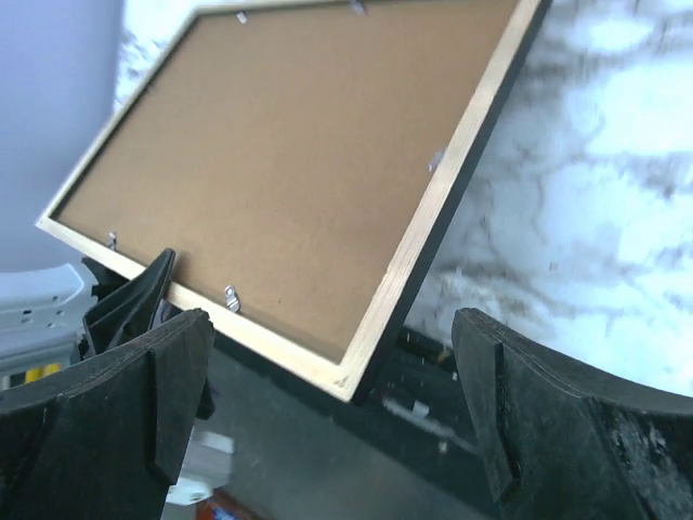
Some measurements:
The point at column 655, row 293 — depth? ~0.324 m
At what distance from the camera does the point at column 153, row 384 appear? ~0.103 m
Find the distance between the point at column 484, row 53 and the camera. ~0.298 m
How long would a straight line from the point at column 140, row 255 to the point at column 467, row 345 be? ~0.319 m
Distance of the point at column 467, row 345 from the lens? ~0.134 m
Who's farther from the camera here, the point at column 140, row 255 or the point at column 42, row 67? The point at column 42, row 67
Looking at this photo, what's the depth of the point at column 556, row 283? ~0.361 m
